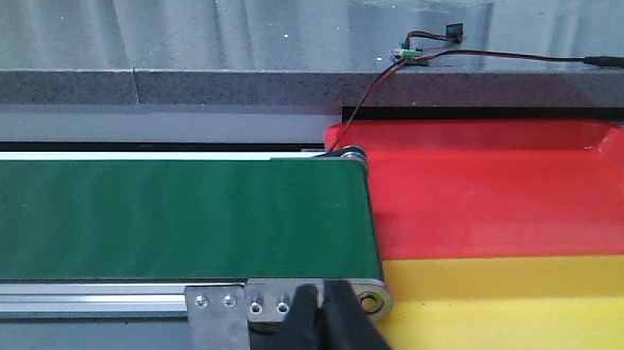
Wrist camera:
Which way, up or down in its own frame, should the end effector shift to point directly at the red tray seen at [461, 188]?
Down
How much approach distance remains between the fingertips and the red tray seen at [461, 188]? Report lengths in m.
Approx. 0.380 m
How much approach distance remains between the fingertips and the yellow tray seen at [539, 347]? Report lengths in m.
Approx. 0.177 m
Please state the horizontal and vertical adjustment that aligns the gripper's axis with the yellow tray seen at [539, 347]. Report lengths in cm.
Right by 13.5 cm and down by 14.3 cm
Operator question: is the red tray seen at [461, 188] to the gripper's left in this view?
No
